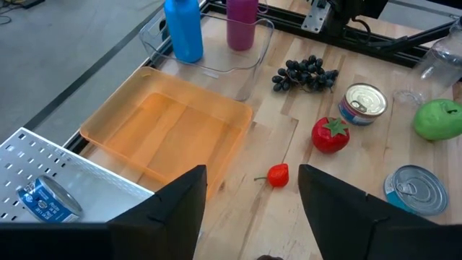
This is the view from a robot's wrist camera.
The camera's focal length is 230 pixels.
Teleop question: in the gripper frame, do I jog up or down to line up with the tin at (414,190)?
To aim directly at the tin at (414,190), the end effector must shift, in its own frame, down.

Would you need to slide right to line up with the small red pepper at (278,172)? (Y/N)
Y

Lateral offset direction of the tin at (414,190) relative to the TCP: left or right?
I'd say right.

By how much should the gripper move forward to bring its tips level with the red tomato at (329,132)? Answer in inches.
11.5 inches or so.

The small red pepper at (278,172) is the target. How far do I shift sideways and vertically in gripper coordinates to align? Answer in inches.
Move 2.6 inches to the right and 5.7 inches down.

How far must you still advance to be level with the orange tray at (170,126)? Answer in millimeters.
About 358 millimeters, forward only.

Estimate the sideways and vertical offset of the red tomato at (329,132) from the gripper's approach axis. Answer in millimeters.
The sideways and vertical offset from the gripper's axis to the red tomato at (329,132) is 159 millimeters to the right and 86 millimeters down.

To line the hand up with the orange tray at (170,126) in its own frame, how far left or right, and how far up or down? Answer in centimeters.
To line the gripper up with the orange tray at (170,126) in its own frame, it should move 13.9 centimeters to the left and 9.8 centimeters down.

